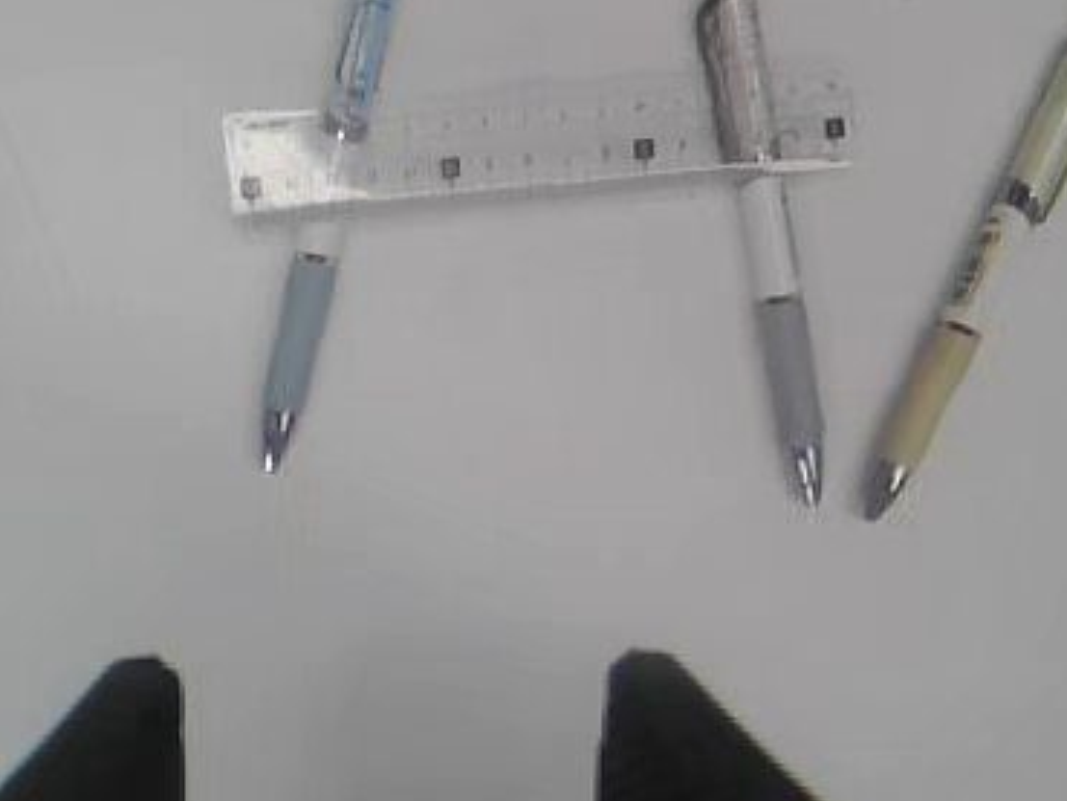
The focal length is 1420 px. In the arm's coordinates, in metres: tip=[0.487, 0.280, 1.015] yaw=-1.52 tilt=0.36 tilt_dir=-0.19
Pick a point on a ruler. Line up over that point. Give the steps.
Ruler: pixel (634, 128)
Where the gripper would land: (298, 488)
Error right in the image ≈ 0.086 m
Error up in the image ≈ 0.093 m
Image right, in the arm's axes = (cos(yaw), sin(yaw)) = (cos(-1.52), sin(-1.52)) = (0.051, -0.999)
Image up, in the arm's axes = (-sin(yaw), cos(yaw)) = (0.999, 0.051)
Move = error right · image right + error up · image up = 0.086 · (0.051, -0.999) + 0.093 · (0.999, 0.051) = (0.097, -0.081) m
New position = tip + move = (0.487, 0.280) + (0.097, -0.081) = (0.584, 0.199) m
Length of the move = √(0.097² + (-0.081)²) = 0.126 m
Lined up before the move (within 0.02 m)? 0.126 ≥ 0.02, so no
